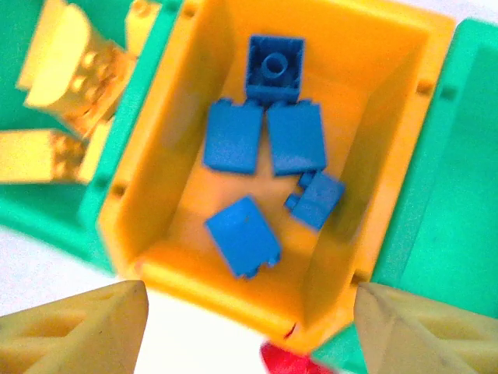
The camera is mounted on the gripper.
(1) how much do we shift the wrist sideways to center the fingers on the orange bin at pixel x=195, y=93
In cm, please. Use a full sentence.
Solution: To line the gripper up with the orange bin at pixel x=195, y=93, it needs to move 3.1 centimetres to the left.
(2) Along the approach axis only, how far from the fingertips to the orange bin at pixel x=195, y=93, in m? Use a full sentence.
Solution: The approach-axis offset between the TCP and the orange bin at pixel x=195, y=93 is 0.106 metres.
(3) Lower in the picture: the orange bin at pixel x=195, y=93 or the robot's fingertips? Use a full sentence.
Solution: The robot's fingertips are lower in the picture.
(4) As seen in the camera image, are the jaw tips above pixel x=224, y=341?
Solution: Yes.
